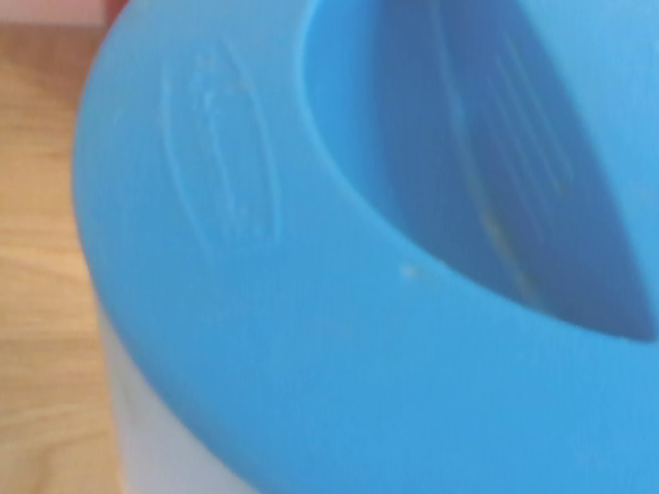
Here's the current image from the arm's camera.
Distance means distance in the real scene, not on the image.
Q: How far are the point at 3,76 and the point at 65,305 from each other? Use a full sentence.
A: The distance from the point at 3,76 to the point at 65,305 is 12.2 centimeters.
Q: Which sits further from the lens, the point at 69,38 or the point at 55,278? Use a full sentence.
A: Measured from the camera, the farther of the point at 55,278 and the point at 69,38 is the point at 69,38.
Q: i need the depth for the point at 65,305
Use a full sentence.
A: The estimated depth of the point at 65,305 from the camera is 45.5 centimeters.
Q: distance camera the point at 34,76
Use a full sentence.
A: The picture puts the point at 34,76 at a depth of 52.9 centimeters.
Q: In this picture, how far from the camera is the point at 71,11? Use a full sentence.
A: The estimated depth of the point at 71,11 from the camera is 54.7 centimeters.
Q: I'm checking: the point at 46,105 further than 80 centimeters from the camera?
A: No.
